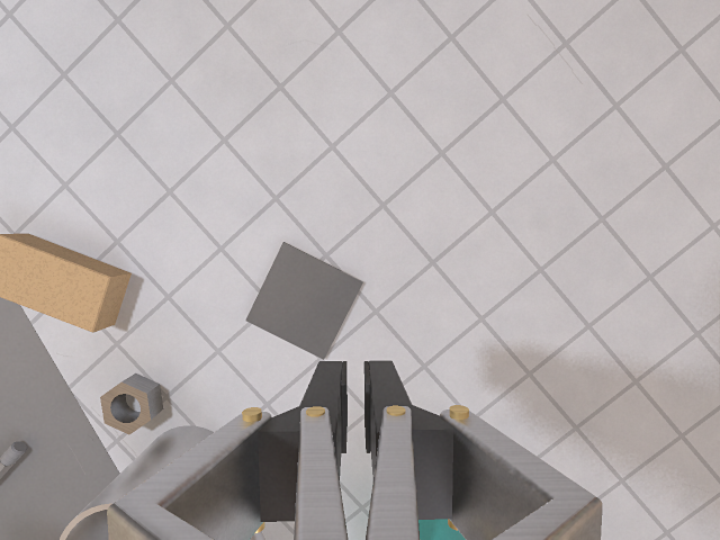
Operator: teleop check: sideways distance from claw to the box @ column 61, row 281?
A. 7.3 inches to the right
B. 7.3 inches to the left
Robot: B.
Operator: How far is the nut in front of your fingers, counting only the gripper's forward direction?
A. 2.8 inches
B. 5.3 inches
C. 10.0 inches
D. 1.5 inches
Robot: B.
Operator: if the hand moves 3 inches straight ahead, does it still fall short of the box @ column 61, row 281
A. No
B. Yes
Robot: B.
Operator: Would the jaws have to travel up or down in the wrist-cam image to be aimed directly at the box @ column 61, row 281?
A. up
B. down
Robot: A.
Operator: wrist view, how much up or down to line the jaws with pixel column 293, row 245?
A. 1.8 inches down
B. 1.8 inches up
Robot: B.
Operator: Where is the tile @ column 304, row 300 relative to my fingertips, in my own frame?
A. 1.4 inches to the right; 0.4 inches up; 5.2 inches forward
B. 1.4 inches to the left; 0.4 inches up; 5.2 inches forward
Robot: B.
